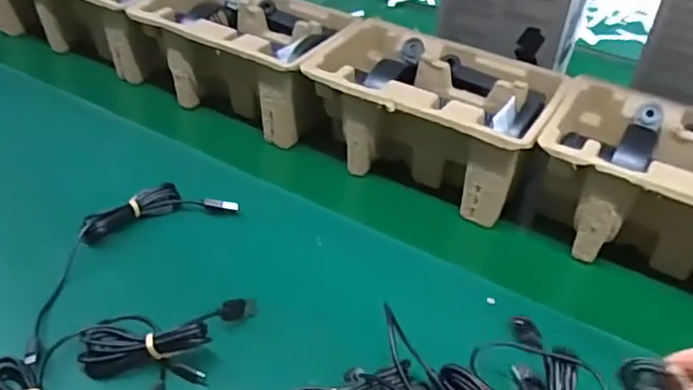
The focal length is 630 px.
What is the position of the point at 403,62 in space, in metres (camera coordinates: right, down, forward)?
(0.057, -0.134, 0.634)

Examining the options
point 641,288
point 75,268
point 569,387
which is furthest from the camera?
point 641,288

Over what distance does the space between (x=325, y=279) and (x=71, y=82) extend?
517 mm

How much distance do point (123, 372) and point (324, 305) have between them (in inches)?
6.37

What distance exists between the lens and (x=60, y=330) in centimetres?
46.7

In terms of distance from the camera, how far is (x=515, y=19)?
735mm

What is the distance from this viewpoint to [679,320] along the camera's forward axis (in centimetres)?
54.0

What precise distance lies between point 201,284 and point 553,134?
1.103 ft

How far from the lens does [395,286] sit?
535 mm

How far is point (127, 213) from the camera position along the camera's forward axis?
0.550 m

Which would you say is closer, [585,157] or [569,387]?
[569,387]

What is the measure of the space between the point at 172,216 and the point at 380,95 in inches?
8.76

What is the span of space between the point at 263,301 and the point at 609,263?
314mm

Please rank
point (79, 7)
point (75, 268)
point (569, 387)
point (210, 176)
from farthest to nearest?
point (79, 7) → point (210, 176) → point (75, 268) → point (569, 387)

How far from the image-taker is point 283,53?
2.077 feet

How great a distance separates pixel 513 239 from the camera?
0.606 metres

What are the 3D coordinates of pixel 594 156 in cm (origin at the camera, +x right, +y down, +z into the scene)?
(19.6, -3.0, 50.4)

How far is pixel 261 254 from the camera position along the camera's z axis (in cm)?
52.7

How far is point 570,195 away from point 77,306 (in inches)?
16.59

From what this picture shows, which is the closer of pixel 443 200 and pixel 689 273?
pixel 689 273

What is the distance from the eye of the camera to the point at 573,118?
0.614m

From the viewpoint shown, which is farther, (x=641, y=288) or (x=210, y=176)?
(x=210, y=176)

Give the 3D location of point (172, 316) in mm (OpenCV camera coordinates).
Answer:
(-153, 107, 547)
